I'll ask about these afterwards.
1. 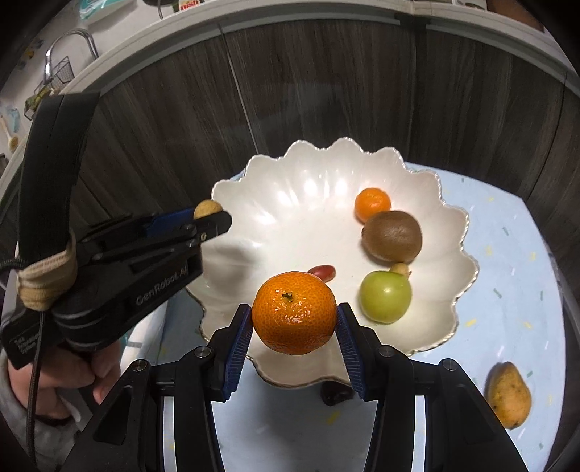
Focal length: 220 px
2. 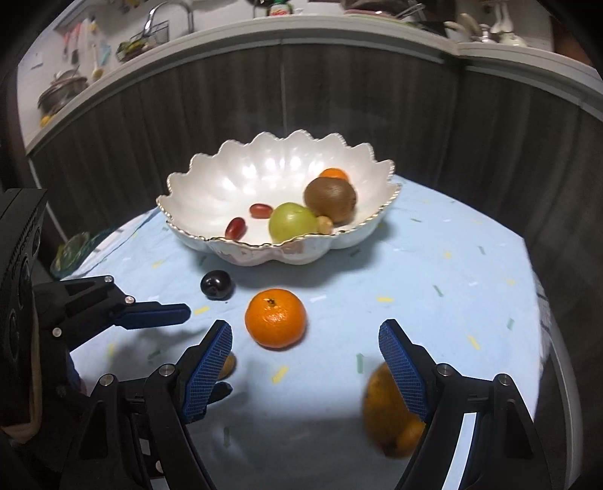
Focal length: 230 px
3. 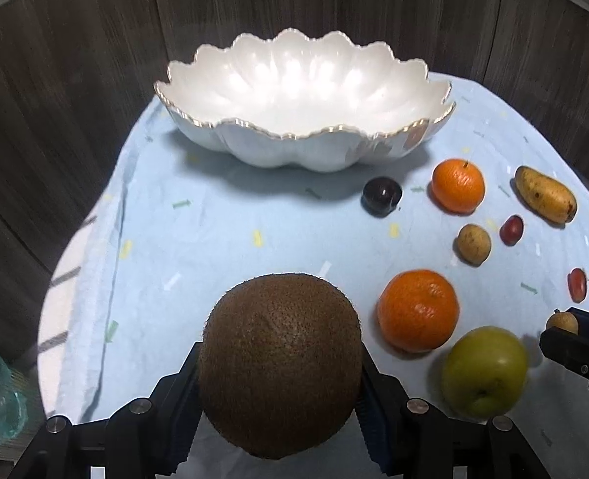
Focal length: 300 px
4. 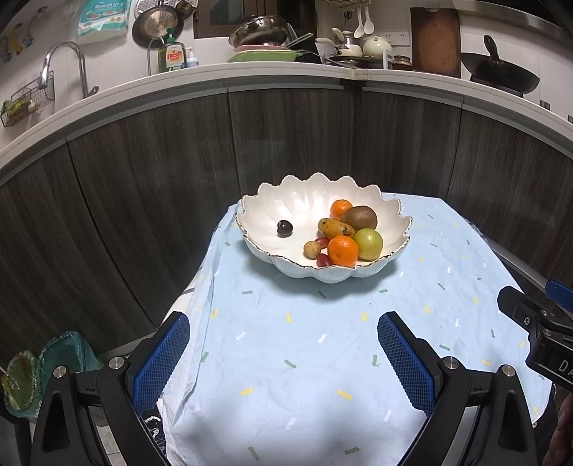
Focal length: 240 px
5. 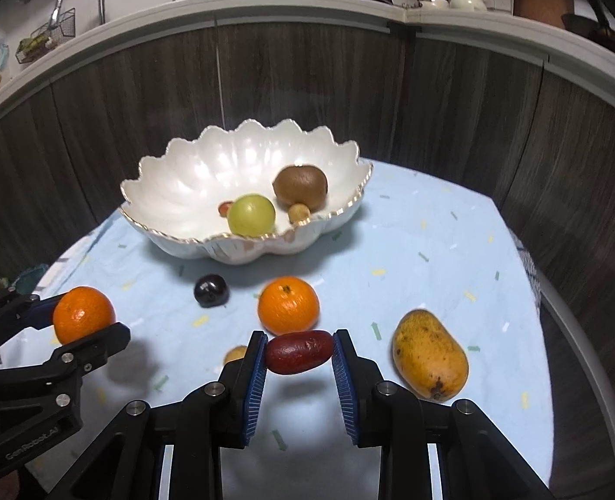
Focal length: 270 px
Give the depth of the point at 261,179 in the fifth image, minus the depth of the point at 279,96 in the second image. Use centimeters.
-7.2 cm
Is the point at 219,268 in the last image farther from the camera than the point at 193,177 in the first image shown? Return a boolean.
False
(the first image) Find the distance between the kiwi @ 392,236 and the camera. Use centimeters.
19.4 cm
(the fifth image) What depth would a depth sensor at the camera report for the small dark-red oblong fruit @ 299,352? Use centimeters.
10.7 cm
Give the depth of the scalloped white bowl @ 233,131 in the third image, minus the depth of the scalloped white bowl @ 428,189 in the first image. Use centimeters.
-3.7 cm
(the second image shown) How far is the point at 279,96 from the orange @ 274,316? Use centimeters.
51.2 cm
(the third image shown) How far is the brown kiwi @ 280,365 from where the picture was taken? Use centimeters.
7.3 cm
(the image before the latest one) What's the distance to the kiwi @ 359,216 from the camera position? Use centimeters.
38.3 cm
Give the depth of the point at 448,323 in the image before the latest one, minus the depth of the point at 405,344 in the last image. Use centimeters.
7.8 cm
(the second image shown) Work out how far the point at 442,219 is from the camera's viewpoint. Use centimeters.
29.0 cm
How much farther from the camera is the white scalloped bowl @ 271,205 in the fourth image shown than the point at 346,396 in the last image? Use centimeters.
37.0 cm
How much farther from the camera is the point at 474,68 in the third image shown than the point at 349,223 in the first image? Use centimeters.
18.2 cm
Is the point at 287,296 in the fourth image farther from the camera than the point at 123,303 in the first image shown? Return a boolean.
True
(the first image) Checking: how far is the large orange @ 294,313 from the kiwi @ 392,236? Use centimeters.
13.7 cm
